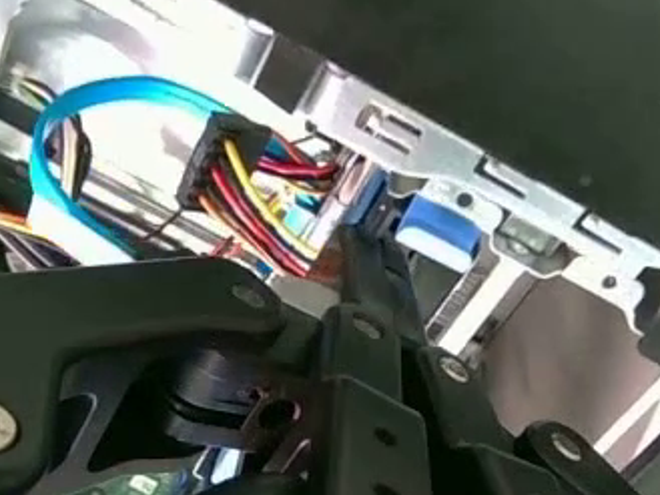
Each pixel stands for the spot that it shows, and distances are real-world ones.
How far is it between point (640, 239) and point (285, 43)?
7.5 centimetres

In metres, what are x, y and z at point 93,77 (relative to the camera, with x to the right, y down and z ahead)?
(-0.097, -0.070, 0.331)

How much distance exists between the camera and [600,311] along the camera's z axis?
0.861ft

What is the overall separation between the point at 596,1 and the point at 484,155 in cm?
3.2

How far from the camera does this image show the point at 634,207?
14.5cm

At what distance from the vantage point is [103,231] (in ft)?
0.525

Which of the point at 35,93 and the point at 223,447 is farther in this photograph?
the point at 35,93

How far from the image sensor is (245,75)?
0.151 metres

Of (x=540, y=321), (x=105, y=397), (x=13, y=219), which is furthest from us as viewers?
(x=540, y=321)

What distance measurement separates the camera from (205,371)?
0.363ft

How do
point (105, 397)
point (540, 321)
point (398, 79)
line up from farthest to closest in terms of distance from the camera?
point (540, 321) > point (398, 79) > point (105, 397)

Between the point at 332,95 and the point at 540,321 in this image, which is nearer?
the point at 332,95

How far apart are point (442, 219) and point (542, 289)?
0.565 ft

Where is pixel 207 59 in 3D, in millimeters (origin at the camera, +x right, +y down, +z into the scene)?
(-23, -35, 150)

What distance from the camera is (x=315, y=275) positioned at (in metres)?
0.171

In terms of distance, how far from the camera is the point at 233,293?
0.384 ft

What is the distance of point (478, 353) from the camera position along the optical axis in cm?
35.7

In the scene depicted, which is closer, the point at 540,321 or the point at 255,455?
the point at 255,455

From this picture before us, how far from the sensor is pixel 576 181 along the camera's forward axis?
14.5 centimetres

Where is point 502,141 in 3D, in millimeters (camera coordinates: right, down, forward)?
(30, -19, 144)

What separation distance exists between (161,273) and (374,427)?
0.038 meters

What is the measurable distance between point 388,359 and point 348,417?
0.031 m

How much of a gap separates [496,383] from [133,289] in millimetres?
242
